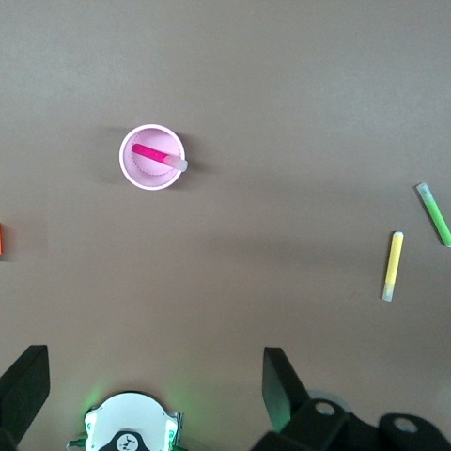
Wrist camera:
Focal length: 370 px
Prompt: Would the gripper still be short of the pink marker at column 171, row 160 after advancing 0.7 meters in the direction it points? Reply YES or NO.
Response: NO.

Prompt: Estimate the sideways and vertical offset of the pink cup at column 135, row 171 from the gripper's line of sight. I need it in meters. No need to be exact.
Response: left 0.06 and up 0.12

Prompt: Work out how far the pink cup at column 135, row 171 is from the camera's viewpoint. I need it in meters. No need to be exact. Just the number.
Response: 0.56

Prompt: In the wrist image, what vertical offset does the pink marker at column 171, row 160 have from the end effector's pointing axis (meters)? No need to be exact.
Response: up 0.13

